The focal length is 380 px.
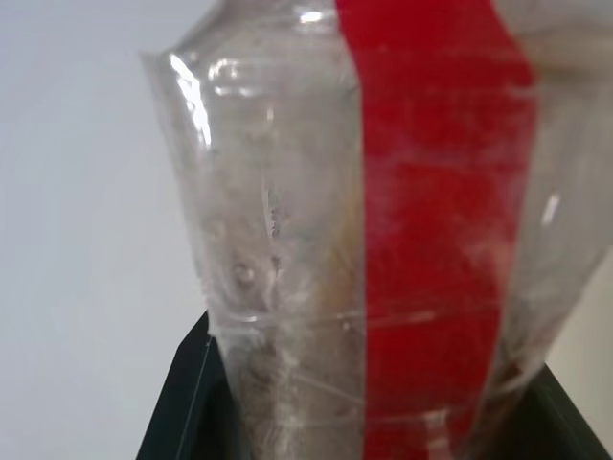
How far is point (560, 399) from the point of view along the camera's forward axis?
68mm

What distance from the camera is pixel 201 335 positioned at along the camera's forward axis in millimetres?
71

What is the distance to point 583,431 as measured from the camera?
65 millimetres

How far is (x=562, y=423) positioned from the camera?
6.3cm

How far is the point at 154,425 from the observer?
2.32 inches

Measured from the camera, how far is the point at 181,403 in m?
0.061

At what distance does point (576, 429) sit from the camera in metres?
0.064

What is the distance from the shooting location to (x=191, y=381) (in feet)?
0.209

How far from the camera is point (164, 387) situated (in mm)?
64
